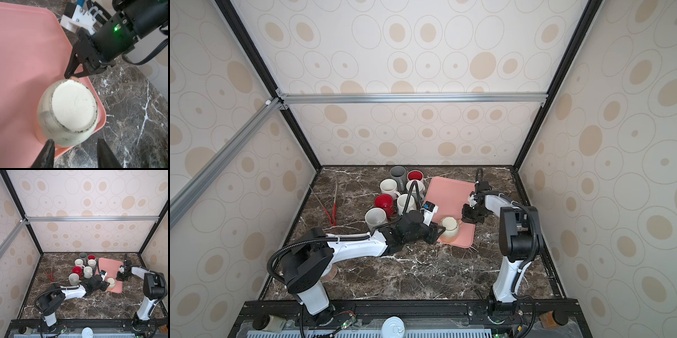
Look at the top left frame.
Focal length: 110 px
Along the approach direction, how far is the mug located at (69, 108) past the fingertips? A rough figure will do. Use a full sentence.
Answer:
The along-axis distance from the fingertips to the mug located at (69, 108) works out to 4 cm.
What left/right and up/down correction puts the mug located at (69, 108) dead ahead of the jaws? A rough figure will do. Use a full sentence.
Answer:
The planar move that aligns the end effector with the mug located at (69, 108) is 1 cm to the left and 1 cm up.
